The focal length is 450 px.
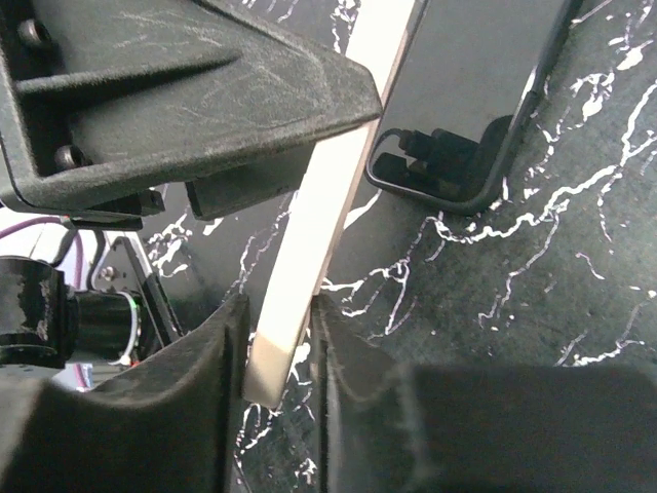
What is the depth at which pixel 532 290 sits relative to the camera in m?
0.197

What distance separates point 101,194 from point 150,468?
0.213ft

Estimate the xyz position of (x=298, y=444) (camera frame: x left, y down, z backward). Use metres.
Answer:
(0.018, 0.117, -0.261)

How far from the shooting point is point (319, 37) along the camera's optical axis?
0.308 m

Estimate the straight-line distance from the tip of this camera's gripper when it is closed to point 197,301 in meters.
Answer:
0.219

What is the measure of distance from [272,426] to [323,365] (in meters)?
0.211

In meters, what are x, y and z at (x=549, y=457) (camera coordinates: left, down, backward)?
(-0.015, 0.015, -0.031)

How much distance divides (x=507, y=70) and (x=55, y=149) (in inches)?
7.54

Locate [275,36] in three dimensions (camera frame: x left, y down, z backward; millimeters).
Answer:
(13, -50, -106)

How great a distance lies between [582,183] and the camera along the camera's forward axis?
19.2cm

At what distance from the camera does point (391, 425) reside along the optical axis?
1.59 inches

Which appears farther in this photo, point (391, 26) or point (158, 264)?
point (158, 264)

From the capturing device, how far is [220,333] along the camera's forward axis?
0.337 ft

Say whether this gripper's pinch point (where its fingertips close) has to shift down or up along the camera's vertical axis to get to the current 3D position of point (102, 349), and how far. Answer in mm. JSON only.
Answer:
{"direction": "down", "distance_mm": 67}

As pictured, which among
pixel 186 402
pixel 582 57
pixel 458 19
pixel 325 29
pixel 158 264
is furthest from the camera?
pixel 158 264

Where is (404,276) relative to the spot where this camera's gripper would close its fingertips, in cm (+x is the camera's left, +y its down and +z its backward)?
(-5.7, -0.3, -8.8)

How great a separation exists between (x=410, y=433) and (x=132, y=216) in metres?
0.137

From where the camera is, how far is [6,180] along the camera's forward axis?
0.291 ft

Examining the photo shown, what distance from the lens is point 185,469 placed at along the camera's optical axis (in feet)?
0.215

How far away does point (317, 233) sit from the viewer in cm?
11.8

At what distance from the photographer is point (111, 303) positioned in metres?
0.369

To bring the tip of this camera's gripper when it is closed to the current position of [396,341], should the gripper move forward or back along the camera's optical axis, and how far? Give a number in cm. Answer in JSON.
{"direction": "forward", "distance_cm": 8.4}

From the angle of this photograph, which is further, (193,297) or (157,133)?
(193,297)

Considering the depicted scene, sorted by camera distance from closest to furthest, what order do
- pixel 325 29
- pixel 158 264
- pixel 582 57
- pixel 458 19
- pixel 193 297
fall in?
1. pixel 582 57
2. pixel 458 19
3. pixel 325 29
4. pixel 193 297
5. pixel 158 264

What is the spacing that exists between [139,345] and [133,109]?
0.321 m

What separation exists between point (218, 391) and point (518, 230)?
0.161 m

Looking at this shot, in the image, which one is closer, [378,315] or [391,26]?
[391,26]
